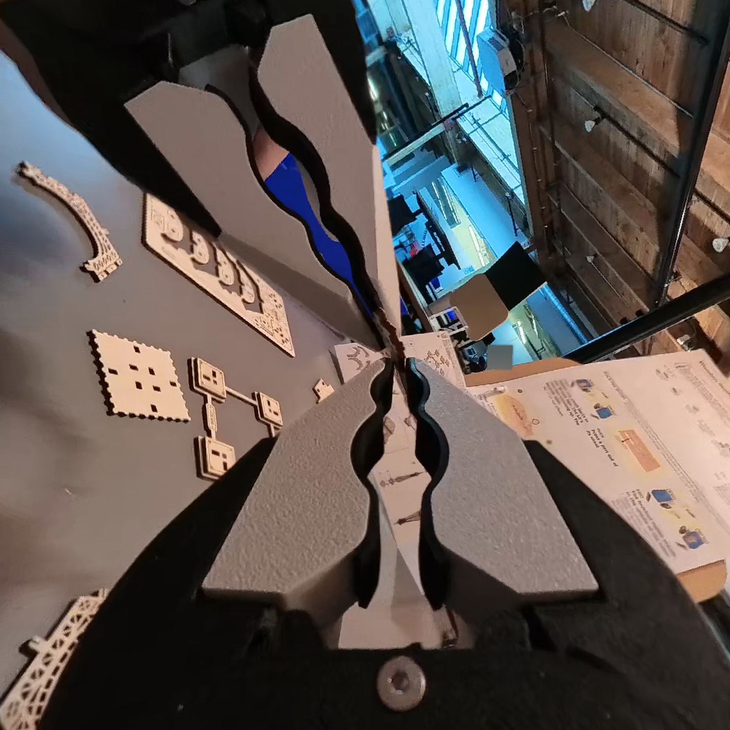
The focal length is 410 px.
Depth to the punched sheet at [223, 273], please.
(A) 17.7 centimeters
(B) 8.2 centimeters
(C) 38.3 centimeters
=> C
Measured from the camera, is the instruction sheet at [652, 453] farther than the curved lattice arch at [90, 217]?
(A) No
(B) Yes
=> B
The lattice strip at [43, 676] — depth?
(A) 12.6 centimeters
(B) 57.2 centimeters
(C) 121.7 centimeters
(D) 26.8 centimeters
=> A
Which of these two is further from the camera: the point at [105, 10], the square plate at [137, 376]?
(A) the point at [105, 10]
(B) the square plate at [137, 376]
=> B
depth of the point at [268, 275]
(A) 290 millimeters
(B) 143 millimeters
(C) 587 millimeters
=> B
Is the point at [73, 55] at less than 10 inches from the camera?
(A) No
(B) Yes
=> B
